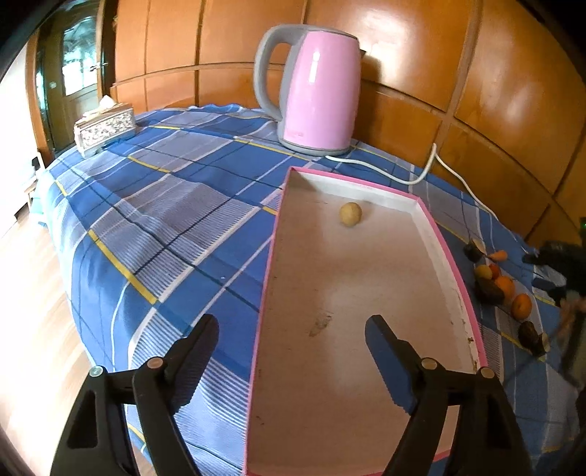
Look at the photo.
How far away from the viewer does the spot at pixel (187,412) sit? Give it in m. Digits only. 0.126
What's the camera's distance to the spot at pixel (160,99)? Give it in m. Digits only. 0.670
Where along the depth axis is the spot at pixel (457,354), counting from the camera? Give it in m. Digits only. 0.155
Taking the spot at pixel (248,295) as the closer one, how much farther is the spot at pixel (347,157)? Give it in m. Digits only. 0.222
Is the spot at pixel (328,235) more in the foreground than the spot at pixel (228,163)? yes
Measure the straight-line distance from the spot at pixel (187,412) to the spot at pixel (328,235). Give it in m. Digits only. 0.213
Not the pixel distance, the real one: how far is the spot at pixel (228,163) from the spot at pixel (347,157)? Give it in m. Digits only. 0.225
